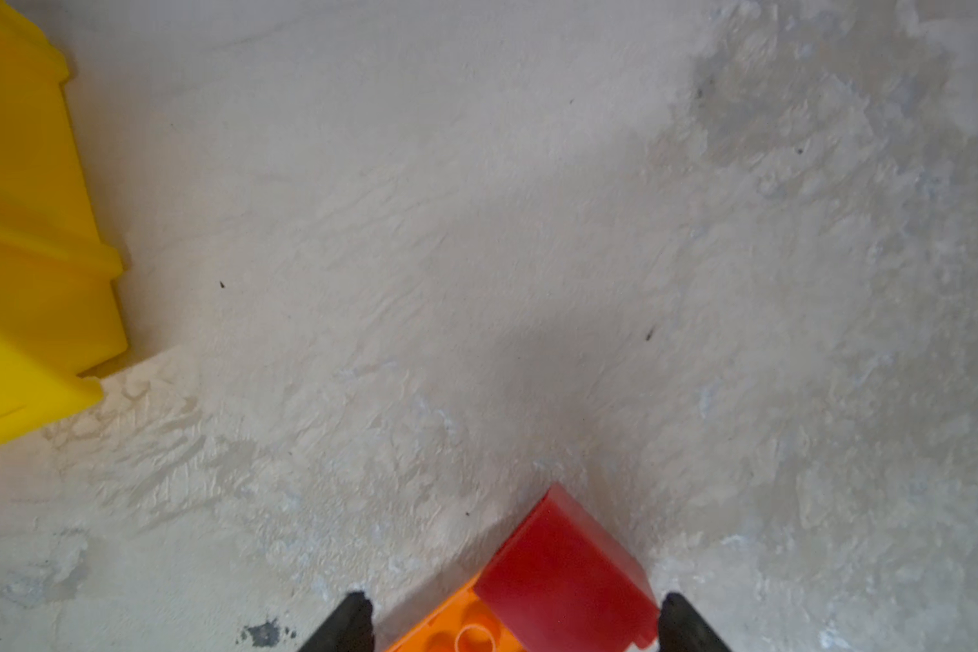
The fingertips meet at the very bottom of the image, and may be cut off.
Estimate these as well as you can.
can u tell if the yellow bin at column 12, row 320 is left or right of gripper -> left
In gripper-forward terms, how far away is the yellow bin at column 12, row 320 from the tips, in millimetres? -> 63
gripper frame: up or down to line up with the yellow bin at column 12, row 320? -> up
